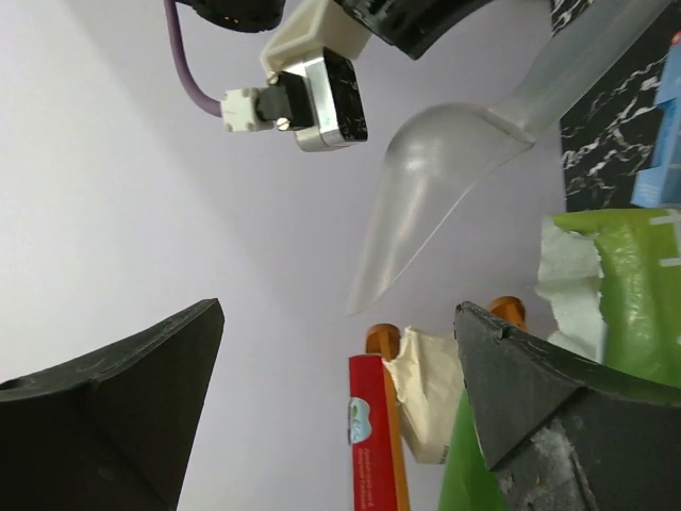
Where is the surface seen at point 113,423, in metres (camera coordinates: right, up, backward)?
(-0.044, -0.032, -0.080)

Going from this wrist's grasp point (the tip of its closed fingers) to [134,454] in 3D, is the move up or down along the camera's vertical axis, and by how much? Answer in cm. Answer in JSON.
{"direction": "down", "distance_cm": 2.3}

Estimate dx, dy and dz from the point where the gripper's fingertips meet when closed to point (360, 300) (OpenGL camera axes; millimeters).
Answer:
(10, 1, -36)

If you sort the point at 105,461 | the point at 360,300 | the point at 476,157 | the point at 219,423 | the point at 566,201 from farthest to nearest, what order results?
the point at 566,201, the point at 219,423, the point at 360,300, the point at 476,157, the point at 105,461

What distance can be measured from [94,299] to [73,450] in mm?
616

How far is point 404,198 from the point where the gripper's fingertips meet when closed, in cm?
5.6

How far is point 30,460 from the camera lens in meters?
0.060

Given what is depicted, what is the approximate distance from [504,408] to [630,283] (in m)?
0.111

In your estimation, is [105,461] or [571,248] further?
[571,248]

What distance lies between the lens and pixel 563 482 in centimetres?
7.6

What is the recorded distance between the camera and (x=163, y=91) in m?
0.640

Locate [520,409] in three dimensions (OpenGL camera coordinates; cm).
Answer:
(4.1, -3.4, -9.4)

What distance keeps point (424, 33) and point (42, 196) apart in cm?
65.6

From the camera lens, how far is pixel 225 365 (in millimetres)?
585

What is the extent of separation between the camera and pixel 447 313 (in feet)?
1.969

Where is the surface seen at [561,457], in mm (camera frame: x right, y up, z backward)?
(41, -37, -77)

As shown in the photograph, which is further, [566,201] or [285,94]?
[566,201]

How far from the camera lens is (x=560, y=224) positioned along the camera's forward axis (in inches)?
7.45

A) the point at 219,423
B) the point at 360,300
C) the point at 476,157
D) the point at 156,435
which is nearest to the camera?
the point at 156,435

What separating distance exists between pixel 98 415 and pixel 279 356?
52.6 cm

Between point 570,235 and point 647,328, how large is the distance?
0.049 metres

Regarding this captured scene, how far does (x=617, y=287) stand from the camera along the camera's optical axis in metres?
0.176

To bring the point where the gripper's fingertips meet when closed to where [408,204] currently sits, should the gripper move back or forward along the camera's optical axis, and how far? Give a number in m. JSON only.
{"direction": "forward", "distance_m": 0.020}

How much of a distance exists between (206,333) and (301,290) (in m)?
0.471

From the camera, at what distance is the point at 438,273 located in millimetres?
608

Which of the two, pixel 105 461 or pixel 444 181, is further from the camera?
pixel 444 181

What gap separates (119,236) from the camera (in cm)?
61.0
